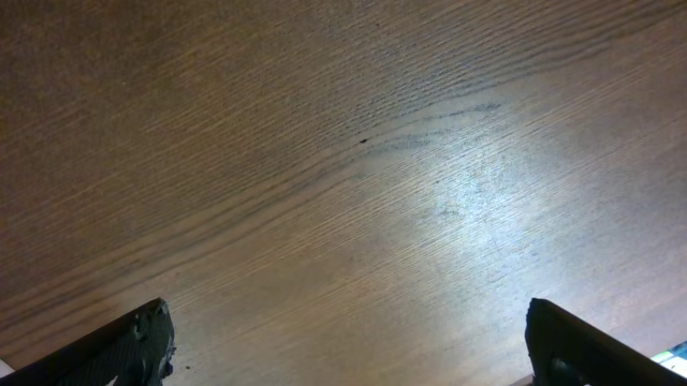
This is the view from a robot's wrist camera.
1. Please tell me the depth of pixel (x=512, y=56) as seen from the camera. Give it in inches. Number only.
8
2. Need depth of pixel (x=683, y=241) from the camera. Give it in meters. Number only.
0.32
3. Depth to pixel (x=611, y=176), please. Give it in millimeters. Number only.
266
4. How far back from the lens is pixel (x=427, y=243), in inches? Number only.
10
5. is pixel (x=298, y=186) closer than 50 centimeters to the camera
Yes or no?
Yes
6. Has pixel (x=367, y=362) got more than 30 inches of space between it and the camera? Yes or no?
No
